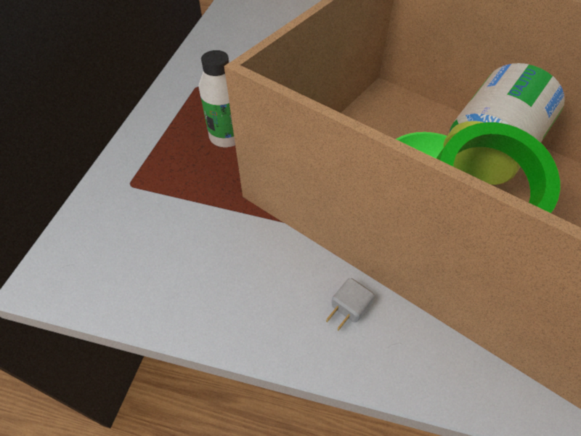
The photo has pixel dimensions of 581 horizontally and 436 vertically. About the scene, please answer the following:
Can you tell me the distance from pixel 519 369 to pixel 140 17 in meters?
0.854

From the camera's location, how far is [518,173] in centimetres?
50.1

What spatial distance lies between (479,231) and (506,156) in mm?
140

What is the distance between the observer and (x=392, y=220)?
34.0 centimetres

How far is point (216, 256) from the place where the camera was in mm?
436

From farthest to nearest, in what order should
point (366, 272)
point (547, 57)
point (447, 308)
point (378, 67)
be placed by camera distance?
point (378, 67)
point (547, 57)
point (366, 272)
point (447, 308)

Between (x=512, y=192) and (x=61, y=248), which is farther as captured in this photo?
(x=512, y=192)

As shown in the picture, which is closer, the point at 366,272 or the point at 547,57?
the point at 366,272

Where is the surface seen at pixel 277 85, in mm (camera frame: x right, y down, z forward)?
(-10, -105, 331)

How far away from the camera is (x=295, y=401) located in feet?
3.543

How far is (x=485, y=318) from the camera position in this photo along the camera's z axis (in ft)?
1.141

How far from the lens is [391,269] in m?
0.387

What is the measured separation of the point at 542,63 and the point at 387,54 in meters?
0.193

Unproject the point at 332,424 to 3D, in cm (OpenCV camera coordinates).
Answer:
(10.6, 51.7, 104.7)

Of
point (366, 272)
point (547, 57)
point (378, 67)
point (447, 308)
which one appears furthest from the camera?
point (378, 67)

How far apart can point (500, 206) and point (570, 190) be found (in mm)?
295

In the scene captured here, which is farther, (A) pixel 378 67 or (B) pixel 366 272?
(A) pixel 378 67

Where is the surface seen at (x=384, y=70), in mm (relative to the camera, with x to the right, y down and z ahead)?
(135, -211, 601)

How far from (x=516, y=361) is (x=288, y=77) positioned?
334 millimetres

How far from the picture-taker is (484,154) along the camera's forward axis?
0.406 m

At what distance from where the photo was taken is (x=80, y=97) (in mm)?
700

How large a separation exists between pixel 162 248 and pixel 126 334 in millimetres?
95

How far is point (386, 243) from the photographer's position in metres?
0.366
